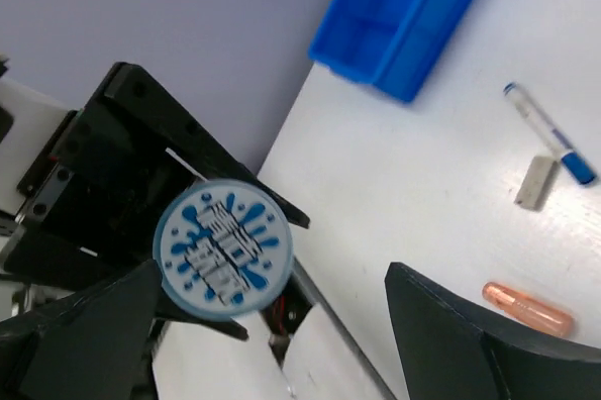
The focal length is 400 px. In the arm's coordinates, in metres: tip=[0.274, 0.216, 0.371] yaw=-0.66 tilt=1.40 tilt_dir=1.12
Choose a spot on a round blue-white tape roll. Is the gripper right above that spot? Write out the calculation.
Round blue-white tape roll: at (222, 248)
Where the gripper would land: (594, 344)
Offset right in the image: about -0.035 m
Offset up in the image: about 0.017 m
Image right, in the arm's axes = (cos(yaw), sin(yaw)) = (cos(-0.66), sin(-0.66)) = (0.790, -0.613)
Image up, in the arm's axes = (-sin(yaw), cos(yaw)) = (0.613, 0.790)
Move = offset right * image right + offset up * image up = -0.035 * (0.790, -0.613) + 0.017 * (0.613, 0.790) = (-0.017, 0.035) m
Target = tip + move = (0.274, 0.216) + (-0.017, 0.035) = (0.257, 0.251) m
Distance to move = sqrt((-0.017)^2 + 0.035^2) = 0.039 m
Lined up (within 0.02 m)? 0.039 >= 0.02, so no
